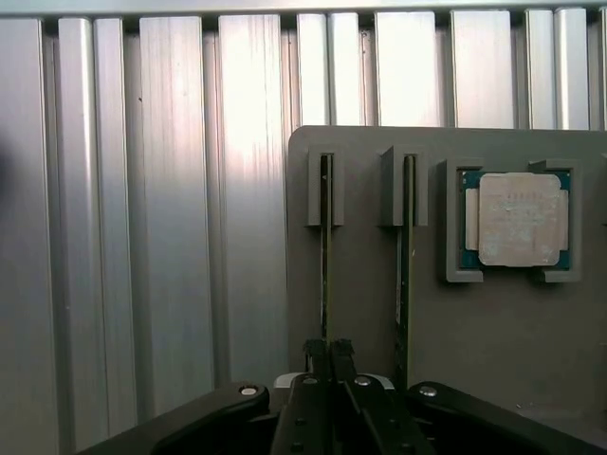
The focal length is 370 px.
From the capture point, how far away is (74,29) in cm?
18.5

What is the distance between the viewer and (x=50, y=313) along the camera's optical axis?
0.184 metres

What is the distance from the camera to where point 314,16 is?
0.619ft

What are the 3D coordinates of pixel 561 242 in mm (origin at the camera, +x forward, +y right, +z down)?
(171, 119, 5)

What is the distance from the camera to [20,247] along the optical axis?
0.603 ft

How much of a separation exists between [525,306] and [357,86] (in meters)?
0.138

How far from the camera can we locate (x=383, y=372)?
0.180 m

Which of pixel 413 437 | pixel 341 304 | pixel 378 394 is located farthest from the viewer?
pixel 341 304

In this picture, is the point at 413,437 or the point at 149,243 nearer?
the point at 413,437

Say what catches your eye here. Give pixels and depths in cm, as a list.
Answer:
- grey holder [366,304]: 18.1 cm
- square silver processor chip [520,220]: 16.9 cm

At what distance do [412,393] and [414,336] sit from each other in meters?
0.088

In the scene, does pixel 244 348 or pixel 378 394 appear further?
pixel 244 348

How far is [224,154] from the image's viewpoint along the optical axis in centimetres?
18.8

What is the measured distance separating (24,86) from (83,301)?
111 millimetres

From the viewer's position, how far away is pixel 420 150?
158 millimetres

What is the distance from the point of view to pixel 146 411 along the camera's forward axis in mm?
186

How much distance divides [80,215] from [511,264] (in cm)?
20.9

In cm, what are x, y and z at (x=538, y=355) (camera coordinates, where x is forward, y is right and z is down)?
(18.3, 11.7, 6.1)
